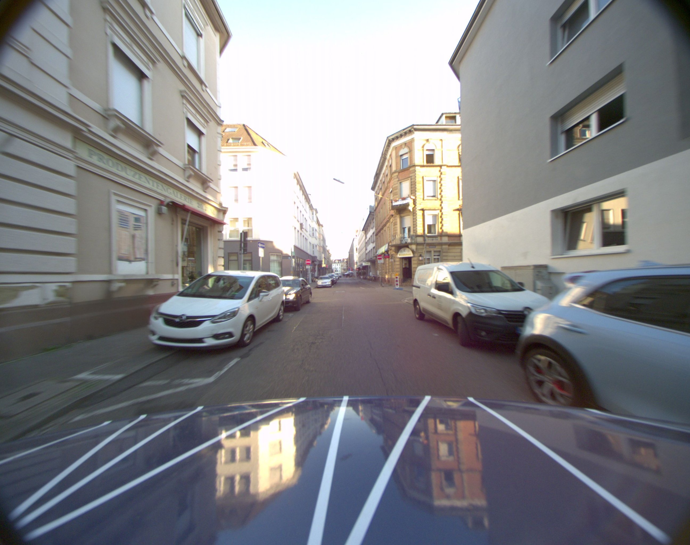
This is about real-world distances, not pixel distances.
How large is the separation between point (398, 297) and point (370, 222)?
3861 centimetres

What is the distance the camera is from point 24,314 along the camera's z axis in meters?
4.37

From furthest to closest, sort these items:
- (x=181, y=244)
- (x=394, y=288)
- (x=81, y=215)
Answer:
(x=394, y=288), (x=181, y=244), (x=81, y=215)

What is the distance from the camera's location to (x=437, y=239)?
25191 millimetres

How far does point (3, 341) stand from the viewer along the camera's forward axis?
4035mm

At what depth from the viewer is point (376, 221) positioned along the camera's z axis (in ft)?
138

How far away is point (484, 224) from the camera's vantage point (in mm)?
9919

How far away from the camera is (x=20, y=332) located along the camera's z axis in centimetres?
429

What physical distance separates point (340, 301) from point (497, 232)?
836 cm

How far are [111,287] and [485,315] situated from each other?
859 centimetres

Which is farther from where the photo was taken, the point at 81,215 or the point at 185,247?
the point at 185,247

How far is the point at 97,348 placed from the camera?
206 inches

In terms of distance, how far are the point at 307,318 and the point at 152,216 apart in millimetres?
5943

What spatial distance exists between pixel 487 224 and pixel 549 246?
10.1 feet

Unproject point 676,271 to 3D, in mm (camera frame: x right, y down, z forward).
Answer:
(5794, -58, 4256)

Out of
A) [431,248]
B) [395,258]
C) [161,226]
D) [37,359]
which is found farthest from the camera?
[395,258]

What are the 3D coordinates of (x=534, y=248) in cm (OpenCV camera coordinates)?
(571, -81, 737)

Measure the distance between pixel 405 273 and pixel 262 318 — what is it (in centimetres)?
2290

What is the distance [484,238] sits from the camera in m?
9.95

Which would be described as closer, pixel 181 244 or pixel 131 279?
pixel 131 279

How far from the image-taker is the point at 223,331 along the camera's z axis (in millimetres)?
4605

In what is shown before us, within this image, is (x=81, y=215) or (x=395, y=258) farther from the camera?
(x=395, y=258)

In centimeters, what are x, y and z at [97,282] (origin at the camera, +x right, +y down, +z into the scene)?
(-600, 17, 585)
